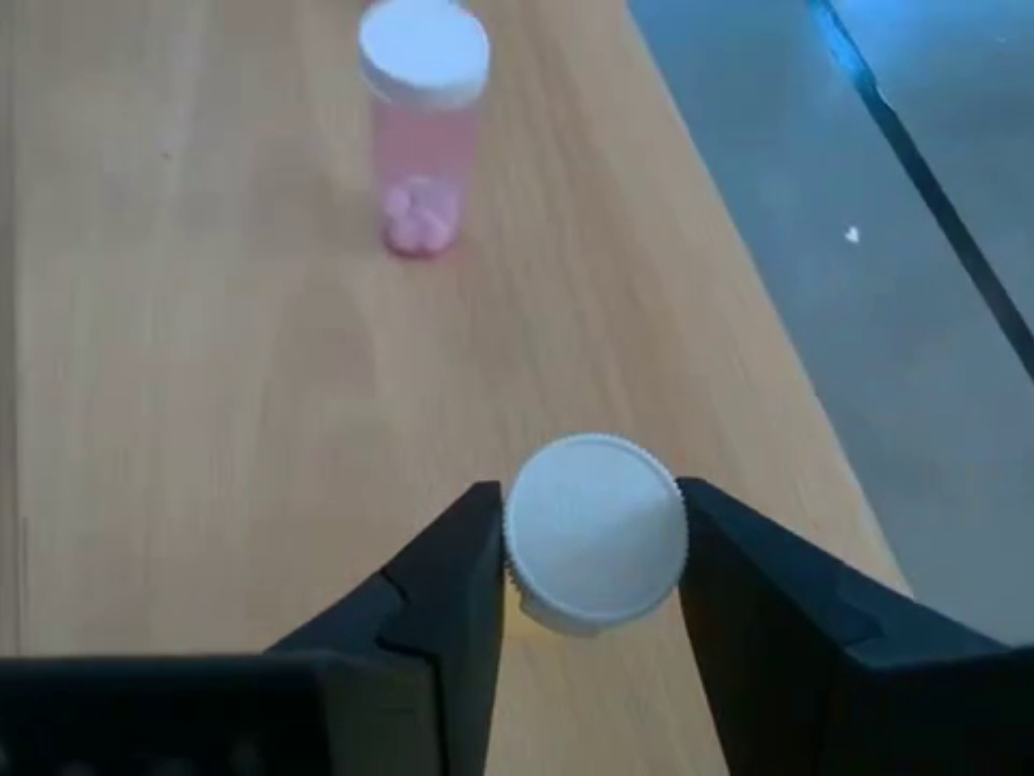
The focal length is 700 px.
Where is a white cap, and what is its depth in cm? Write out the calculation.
Pixel: (595, 527)
Edges: (564, 441), (624, 621)
Size in the image = √((624 − 564)² + (621 − 441)²) = 190 px
True size ≈ 2.5 cm
Depth = focal length × true size / size in the image = 700 × 2.5 / 190 = 9.2 cm
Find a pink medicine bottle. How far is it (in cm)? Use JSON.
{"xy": [423, 39], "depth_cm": 14.0}
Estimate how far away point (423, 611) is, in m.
0.066
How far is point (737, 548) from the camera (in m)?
0.080
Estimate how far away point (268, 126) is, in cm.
19.9
